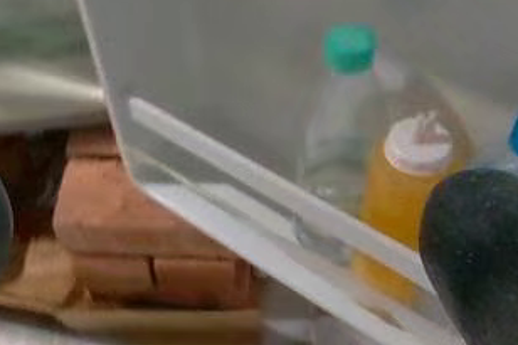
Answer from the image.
If the photo were rotated 360 degrees, which side would the orange bottle near (411, 164) end up on, left or right?

Right

Tearing strips off a print of this image starting at its bottom, which of the orange bottle near (411, 164) or the teal cap near (347, 42) is torn away first?

The orange bottle

If the teal cap near (347, 42) gets towed away from the middle of the image, which side goes last, right or left?

Left

Suppose a sheet of paper hides the photo's right half. Would most of the orange bottle near (411, 164) be hidden?

Yes

